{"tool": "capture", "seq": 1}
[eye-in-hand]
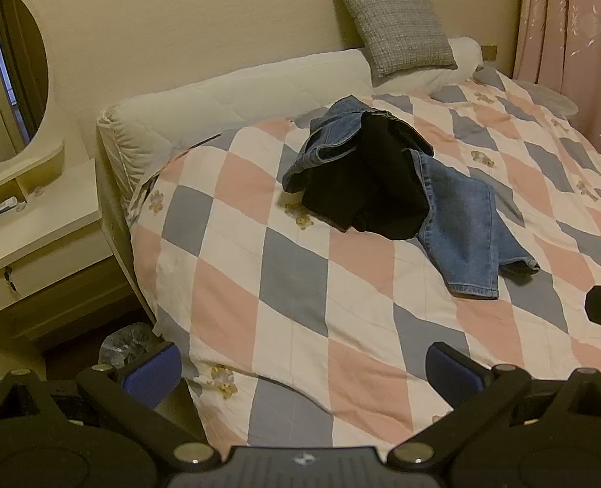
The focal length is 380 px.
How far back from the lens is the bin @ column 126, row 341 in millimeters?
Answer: Along the camera's viewing axis, the bin @ column 126, row 341 is 1022 millimeters out.
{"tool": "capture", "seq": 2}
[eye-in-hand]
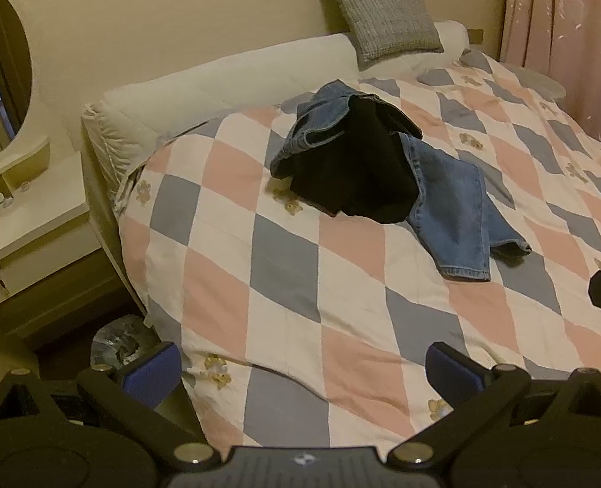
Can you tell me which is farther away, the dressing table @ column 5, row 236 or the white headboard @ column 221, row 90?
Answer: Comparing the dressing table @ column 5, row 236 with the white headboard @ column 221, row 90, the object at greater depth is the white headboard.
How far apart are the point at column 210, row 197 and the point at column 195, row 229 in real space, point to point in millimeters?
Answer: The segment joining the point at column 210, row 197 and the point at column 195, row 229 has a length of 74 millimeters.
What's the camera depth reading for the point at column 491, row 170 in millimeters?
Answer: The point at column 491, row 170 appears at a camera distance of 784 millimeters.
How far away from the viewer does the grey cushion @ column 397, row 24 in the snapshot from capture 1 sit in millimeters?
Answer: The camera sees the grey cushion @ column 397, row 24 in the snapshot from capture 1 at a depth of 1067 millimeters.
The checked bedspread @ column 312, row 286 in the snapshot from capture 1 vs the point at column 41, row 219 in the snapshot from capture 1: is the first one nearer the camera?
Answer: yes
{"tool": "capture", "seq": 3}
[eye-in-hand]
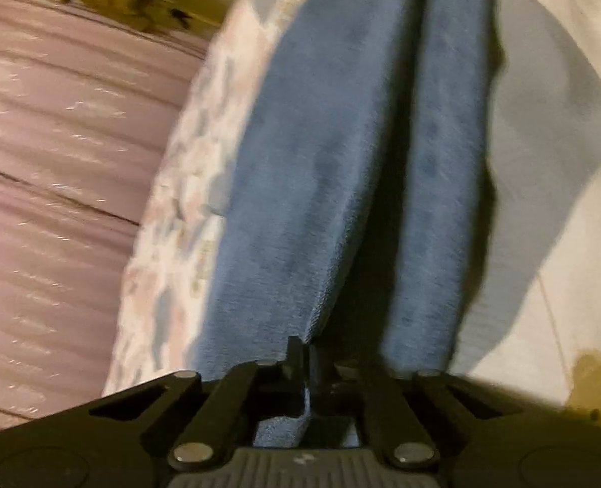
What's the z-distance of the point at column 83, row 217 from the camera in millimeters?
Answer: The z-distance from the camera to the point at column 83, row 217 is 1694 millimeters.
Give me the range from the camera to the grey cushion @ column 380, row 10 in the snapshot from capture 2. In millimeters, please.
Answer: The distance between the camera and the grey cushion @ column 380, row 10 in the snapshot from capture 2 comes out to 1039 millimeters.
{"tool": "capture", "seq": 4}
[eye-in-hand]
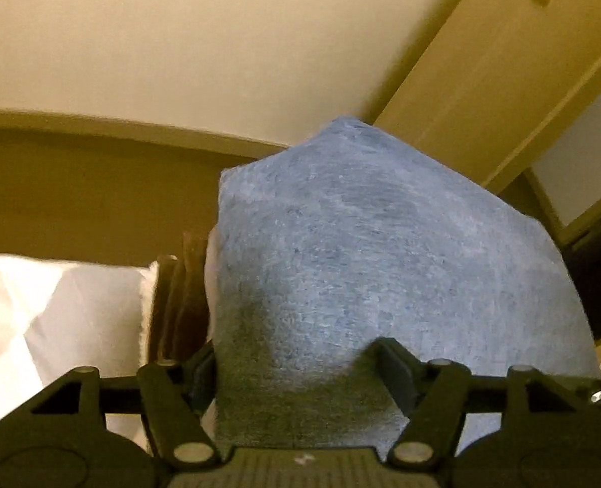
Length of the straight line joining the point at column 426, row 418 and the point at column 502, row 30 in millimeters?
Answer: The direct distance between the point at column 426, row 418 and the point at column 502, row 30 works out to 905 millimeters.
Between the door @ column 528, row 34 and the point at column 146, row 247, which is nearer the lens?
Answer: Between the point at column 146, row 247 and the door @ column 528, row 34, the one that comes first in depth is the door @ column 528, row 34.
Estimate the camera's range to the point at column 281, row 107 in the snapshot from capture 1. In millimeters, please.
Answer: The distance between the lens and the point at column 281, row 107 in the snapshot from capture 1 is 995 millimeters.
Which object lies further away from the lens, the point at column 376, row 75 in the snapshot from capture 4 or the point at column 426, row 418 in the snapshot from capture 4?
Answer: From the camera's viewpoint, the farther of the point at column 376, row 75 in the snapshot from capture 4 and the point at column 426, row 418 in the snapshot from capture 4 is the point at column 376, row 75 in the snapshot from capture 4.
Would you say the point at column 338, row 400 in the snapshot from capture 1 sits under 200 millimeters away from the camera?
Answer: no
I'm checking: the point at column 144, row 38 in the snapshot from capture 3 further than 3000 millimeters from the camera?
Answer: no
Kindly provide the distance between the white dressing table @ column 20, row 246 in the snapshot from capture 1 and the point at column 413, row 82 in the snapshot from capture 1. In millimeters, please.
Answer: The direct distance between the white dressing table @ column 20, row 246 in the snapshot from capture 1 and the point at column 413, row 82 in the snapshot from capture 1 works out to 1255 millimeters.
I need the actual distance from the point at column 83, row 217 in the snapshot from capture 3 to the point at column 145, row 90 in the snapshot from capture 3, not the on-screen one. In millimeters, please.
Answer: The 3D distance between the point at column 83, row 217 in the snapshot from capture 3 and the point at column 145, row 90 in the snapshot from capture 3 comes to 781 millimeters.
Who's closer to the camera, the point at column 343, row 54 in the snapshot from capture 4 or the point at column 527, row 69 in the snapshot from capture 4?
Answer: Looking at the point at column 343, row 54 in the snapshot from capture 4 and the point at column 527, row 69 in the snapshot from capture 4, the camera sits closer to the point at column 527, row 69 in the snapshot from capture 4.
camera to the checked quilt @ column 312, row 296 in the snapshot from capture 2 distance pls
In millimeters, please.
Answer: The depth of the checked quilt @ column 312, row 296 in the snapshot from capture 2 is 597 millimeters.
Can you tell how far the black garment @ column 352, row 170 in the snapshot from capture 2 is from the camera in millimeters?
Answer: From where the picture was taken, the black garment @ column 352, row 170 in the snapshot from capture 2 is about 650 millimeters away.
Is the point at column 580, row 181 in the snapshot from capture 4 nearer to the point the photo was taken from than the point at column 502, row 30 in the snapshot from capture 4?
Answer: no
